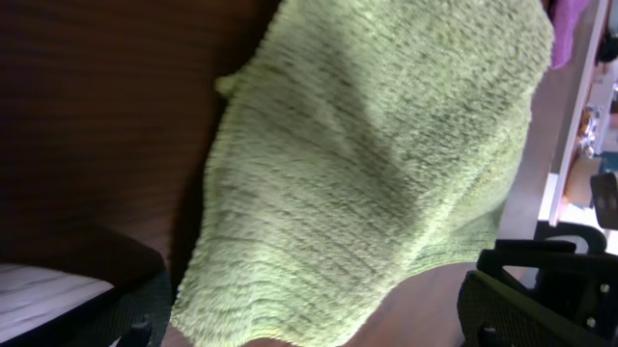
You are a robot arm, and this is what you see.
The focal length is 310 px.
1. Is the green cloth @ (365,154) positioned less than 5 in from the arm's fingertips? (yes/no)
Yes.
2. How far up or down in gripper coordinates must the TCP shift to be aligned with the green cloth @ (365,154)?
1.1 in up.
